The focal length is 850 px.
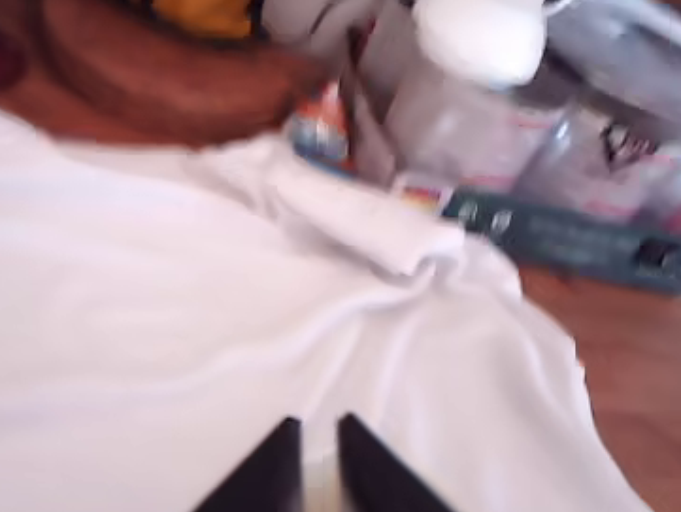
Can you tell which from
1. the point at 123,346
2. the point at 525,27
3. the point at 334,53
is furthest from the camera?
the point at 334,53

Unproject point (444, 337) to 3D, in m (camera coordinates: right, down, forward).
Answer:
(0.065, 0.051, 0.542)

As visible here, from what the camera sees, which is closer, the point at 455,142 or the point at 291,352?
the point at 291,352

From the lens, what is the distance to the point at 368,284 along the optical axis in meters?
0.56

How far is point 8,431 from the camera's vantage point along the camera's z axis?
0.37m

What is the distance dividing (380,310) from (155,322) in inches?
6.05

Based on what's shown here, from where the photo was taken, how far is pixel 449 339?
0.54m

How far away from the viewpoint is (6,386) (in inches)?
15.30

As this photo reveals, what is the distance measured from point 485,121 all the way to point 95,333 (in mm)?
331

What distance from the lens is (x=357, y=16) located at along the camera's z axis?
81.8cm

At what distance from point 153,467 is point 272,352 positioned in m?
0.11

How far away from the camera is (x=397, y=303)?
56.1 centimetres

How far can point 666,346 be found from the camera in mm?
671

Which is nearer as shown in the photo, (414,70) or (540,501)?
(540,501)

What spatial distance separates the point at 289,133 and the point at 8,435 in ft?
1.25

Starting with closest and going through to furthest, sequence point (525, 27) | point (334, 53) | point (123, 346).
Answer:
point (123, 346) → point (525, 27) → point (334, 53)

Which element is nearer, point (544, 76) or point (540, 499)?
point (540, 499)

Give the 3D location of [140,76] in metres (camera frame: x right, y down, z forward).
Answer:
(-0.156, -0.141, 0.658)

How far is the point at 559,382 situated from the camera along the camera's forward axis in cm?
54.1

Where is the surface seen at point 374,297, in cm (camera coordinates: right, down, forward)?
(2.2, 2.7, 55.0)

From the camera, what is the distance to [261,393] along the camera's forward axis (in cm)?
43.8

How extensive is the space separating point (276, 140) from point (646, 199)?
0.30m

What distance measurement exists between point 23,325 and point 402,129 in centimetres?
34.7
